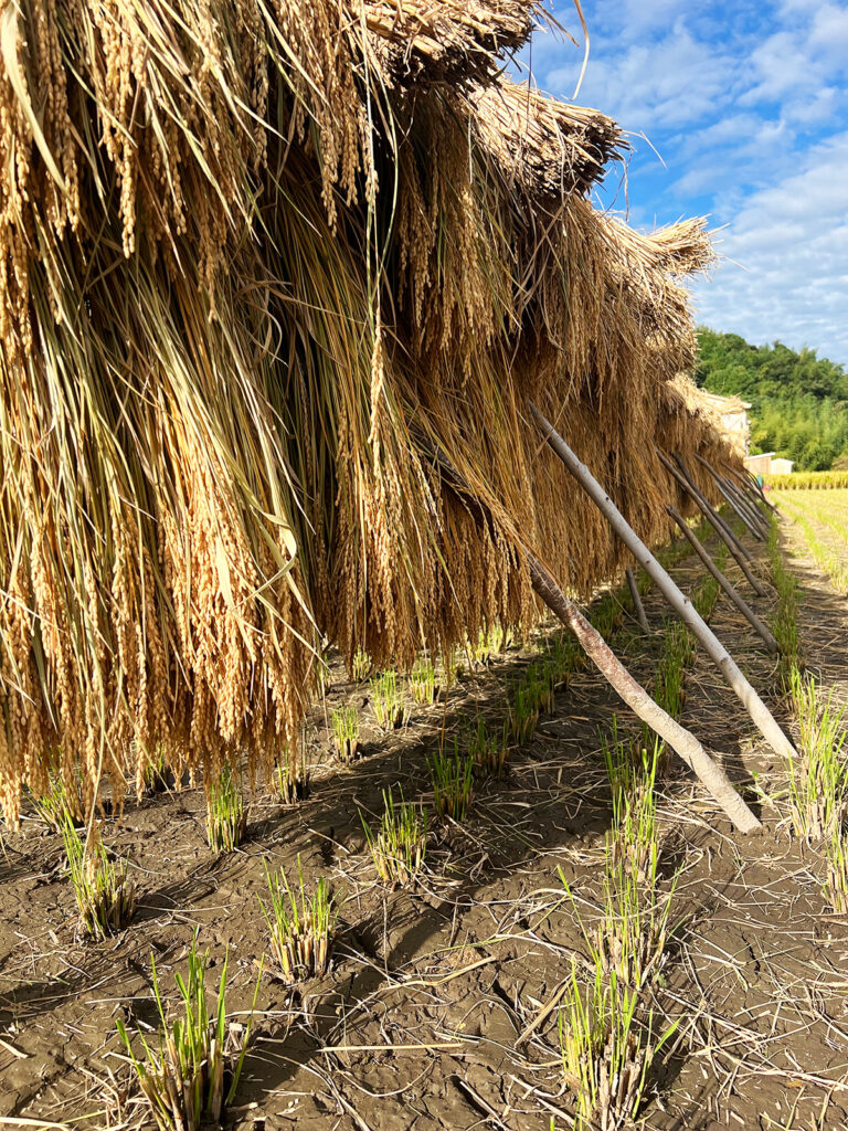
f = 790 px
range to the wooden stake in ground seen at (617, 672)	6.5 ft
